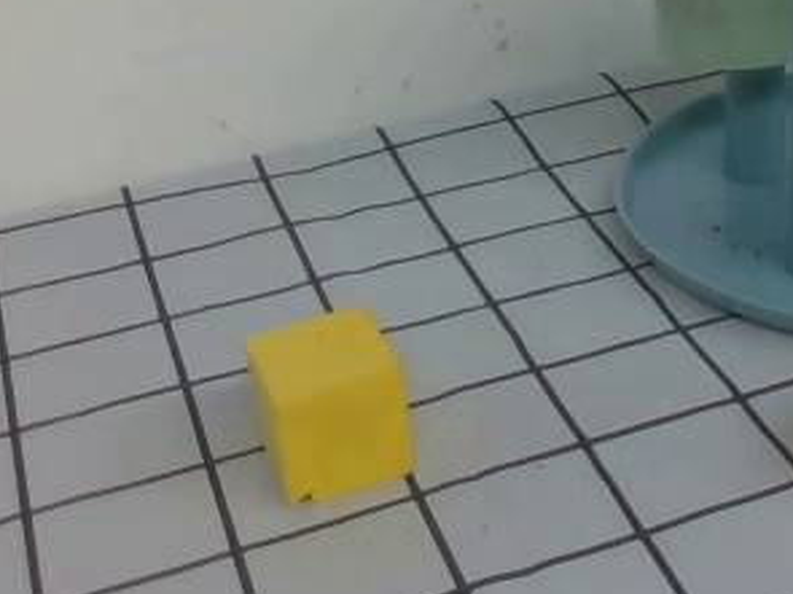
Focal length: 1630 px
Grasp planning: width of the yellow block seen at <326, 374> (metres)? Return JSON.
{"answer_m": 0.037}
In this picture, how far from the camera is the yellow block seen at <326, 374> (metres)? Return JSON.
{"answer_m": 0.425}
